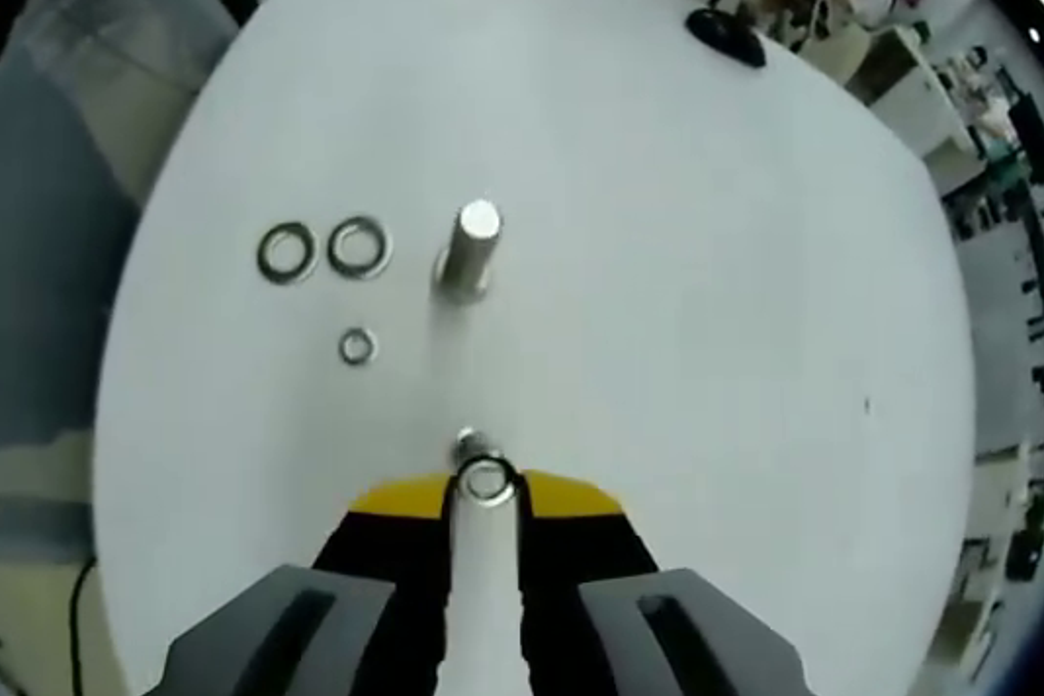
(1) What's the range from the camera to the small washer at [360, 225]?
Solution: 219 millimeters
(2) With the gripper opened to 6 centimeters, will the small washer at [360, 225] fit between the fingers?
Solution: yes
